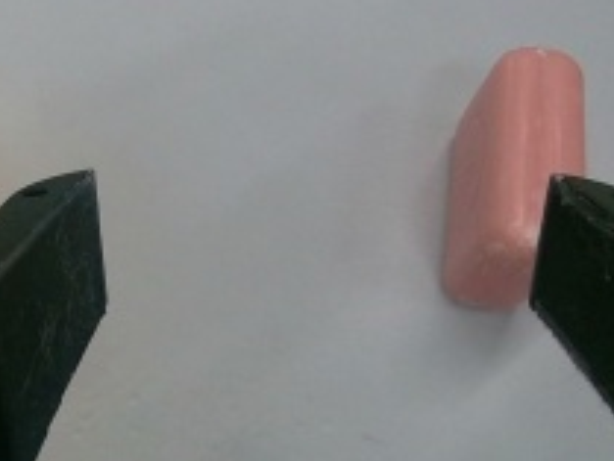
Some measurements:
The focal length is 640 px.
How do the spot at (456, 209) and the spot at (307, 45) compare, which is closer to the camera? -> spot at (456, 209)
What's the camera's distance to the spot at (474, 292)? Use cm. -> 21.1
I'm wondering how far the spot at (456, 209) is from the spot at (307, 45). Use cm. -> 9.9
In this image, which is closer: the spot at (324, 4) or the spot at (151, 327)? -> spot at (151, 327)
